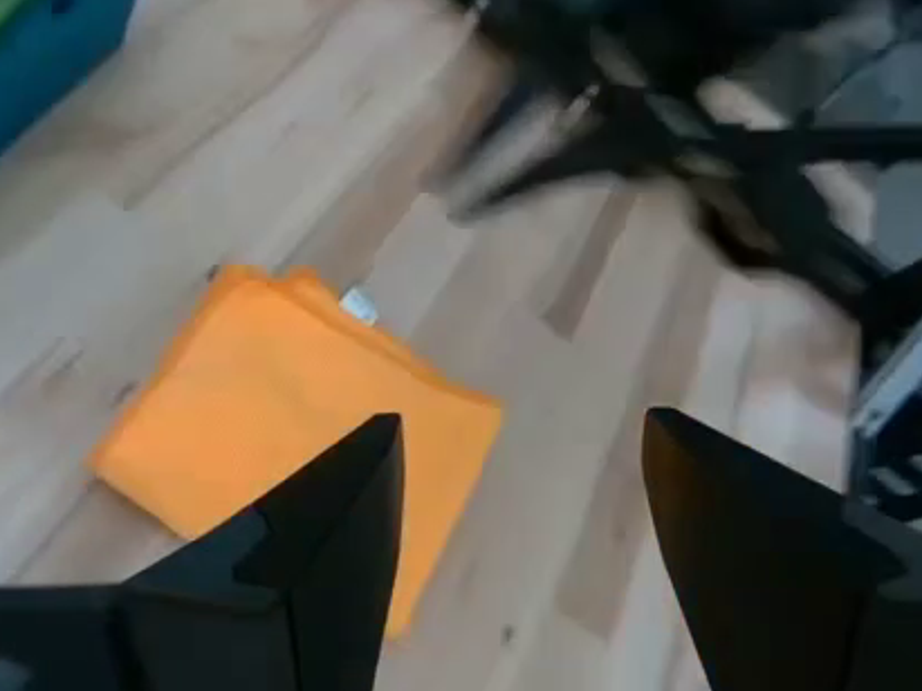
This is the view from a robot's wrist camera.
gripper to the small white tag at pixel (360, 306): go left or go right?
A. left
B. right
A

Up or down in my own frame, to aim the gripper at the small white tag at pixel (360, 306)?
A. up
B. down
B

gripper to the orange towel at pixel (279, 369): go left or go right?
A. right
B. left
B

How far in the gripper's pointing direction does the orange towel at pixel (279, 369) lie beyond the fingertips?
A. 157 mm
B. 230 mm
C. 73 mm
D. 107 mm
B

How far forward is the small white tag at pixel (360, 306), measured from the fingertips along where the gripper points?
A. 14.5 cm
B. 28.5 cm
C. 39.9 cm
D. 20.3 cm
B

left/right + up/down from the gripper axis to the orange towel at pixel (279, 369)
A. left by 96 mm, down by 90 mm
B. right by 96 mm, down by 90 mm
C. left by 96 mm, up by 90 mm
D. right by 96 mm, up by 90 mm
A

